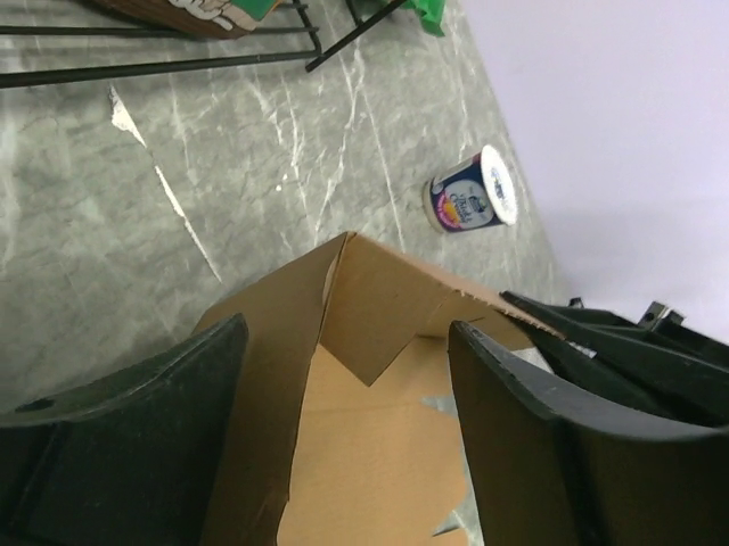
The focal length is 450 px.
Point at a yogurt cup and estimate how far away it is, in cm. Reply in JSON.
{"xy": [472, 198], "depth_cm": 37.2}
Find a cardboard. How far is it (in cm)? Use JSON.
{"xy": [337, 457], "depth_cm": 25.3}
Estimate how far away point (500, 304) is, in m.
0.209
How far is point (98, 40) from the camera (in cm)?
19.7
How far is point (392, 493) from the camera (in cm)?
28.4
